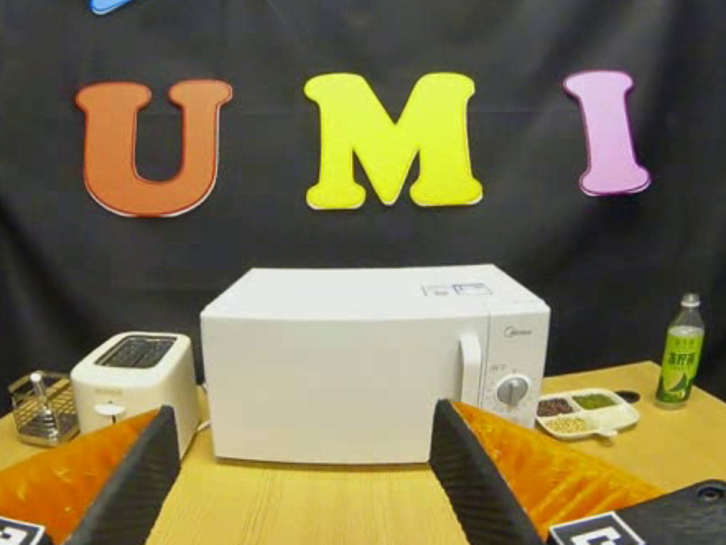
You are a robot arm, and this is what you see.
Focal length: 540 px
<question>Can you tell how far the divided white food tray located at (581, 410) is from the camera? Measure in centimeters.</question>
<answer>Depth: 73.8 cm.</answer>
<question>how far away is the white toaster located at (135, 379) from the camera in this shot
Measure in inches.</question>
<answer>Roughly 21.7 in from the viewpoint.</answer>
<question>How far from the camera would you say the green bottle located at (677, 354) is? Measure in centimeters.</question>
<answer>The green bottle located at (677, 354) sits about 69.0 cm away.</answer>
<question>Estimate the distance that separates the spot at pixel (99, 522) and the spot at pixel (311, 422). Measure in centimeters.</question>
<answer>Around 54.0 cm.</answer>
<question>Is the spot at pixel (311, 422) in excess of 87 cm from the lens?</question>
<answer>No</answer>
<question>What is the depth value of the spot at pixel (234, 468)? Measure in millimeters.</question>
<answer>It's 614 mm away.</answer>
